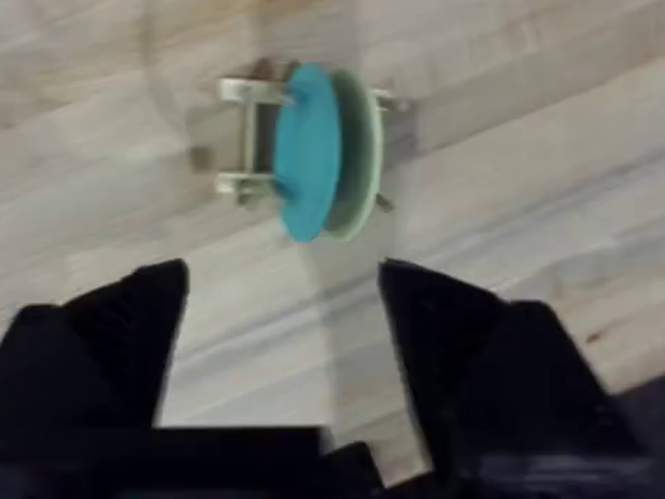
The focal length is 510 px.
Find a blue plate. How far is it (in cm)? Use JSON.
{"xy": [307, 132], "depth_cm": 32.7}
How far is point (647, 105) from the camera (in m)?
0.43
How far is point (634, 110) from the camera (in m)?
0.42
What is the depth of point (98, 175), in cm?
38.6
